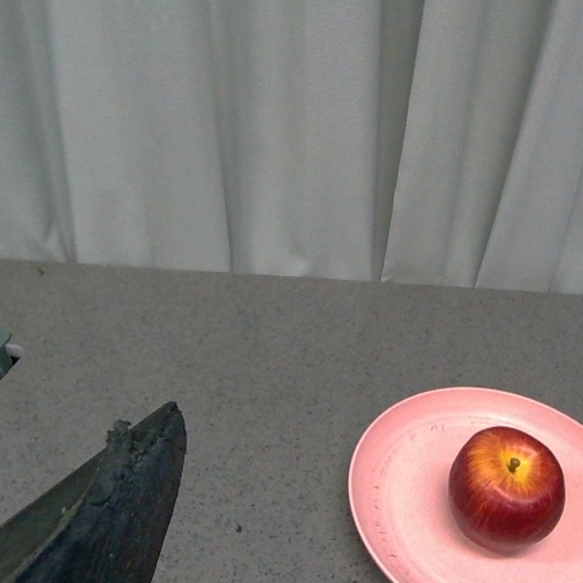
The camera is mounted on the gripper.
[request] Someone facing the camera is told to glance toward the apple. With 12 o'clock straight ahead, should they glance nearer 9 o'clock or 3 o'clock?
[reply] 9 o'clock.
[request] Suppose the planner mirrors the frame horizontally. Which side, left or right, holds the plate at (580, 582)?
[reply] Left.
